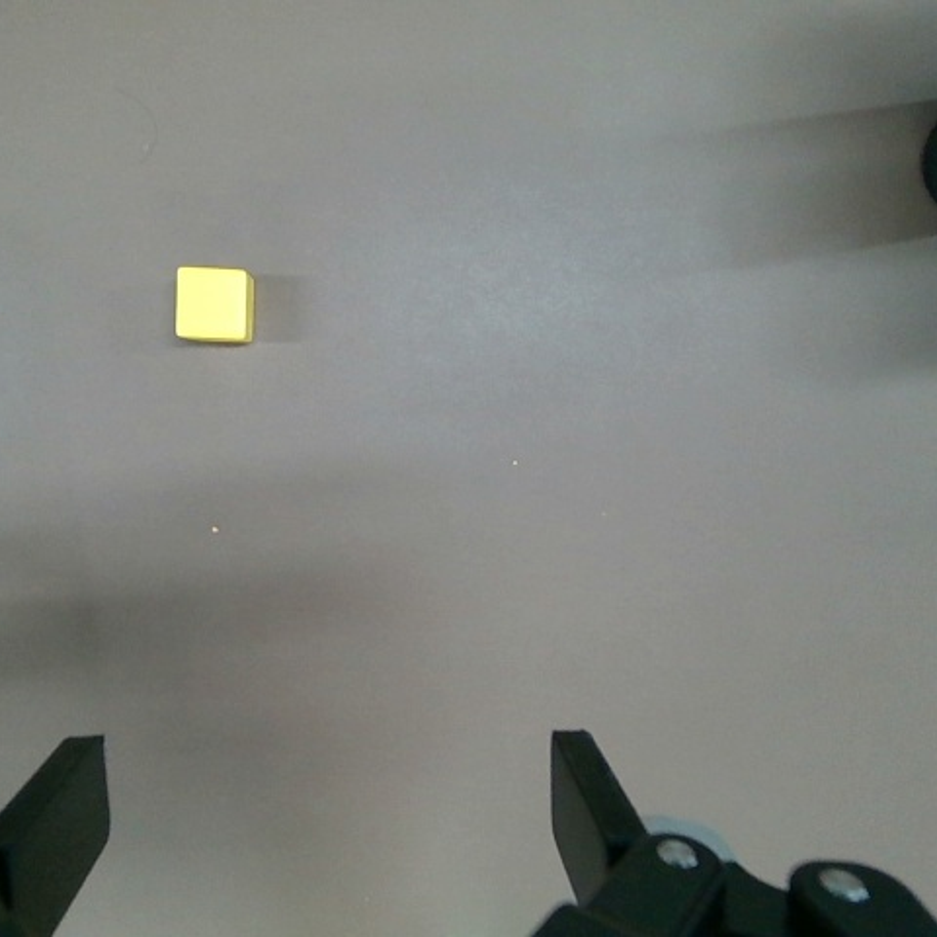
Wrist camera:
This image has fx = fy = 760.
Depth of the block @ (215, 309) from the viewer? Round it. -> About 54 cm from the camera.
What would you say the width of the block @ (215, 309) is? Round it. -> About 6 cm.
